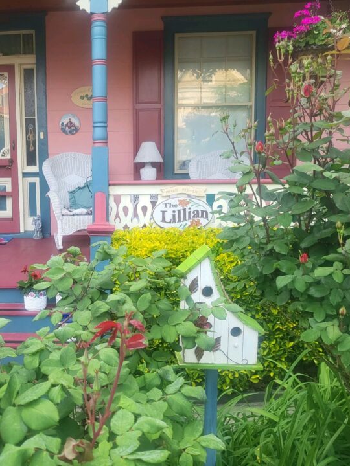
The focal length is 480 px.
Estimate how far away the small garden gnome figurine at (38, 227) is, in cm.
583.6
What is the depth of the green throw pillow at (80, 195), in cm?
544.1
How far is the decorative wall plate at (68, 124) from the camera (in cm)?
577.3
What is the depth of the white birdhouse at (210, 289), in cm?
147.3
